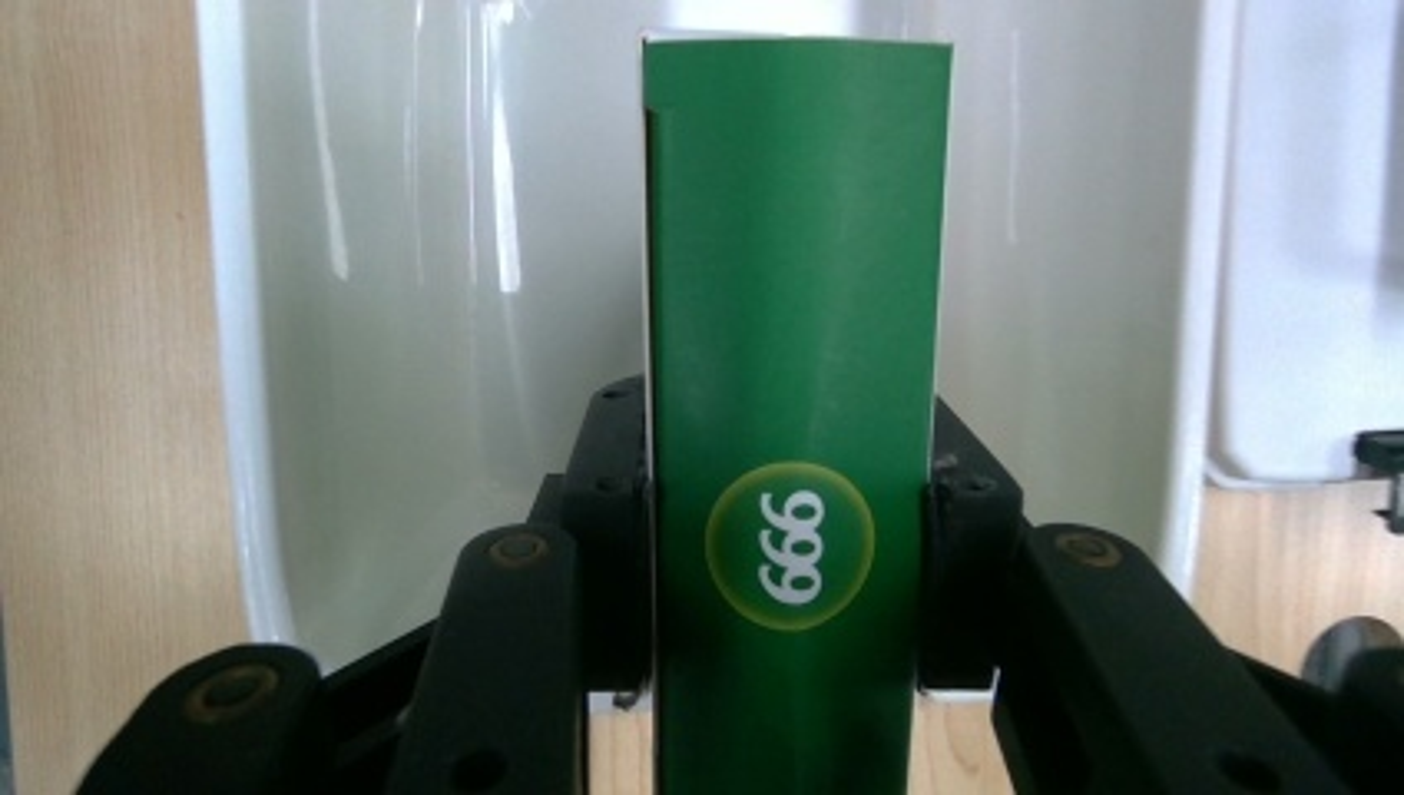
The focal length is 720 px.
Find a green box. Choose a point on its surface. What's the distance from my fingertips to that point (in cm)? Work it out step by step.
Where the fingertips would meet: at (757, 438), depth ≈ 11.2 cm
Green box: at (796, 124), depth ≈ 6.6 cm
Forward = object depth - fingertip depth = 6.6 - 11.2 = -4.6 cm
Right of the fingertips ≈ 0.0 cm
Down from the fingertips ≈ -3.2 cm
Straight-line distance = √(forward² + right² + down²) = √((-4.6)² + 0.0² + (-3.2)²) = 5.6 cm
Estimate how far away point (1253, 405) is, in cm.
24.8
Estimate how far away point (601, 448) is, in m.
0.090
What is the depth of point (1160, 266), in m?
0.262
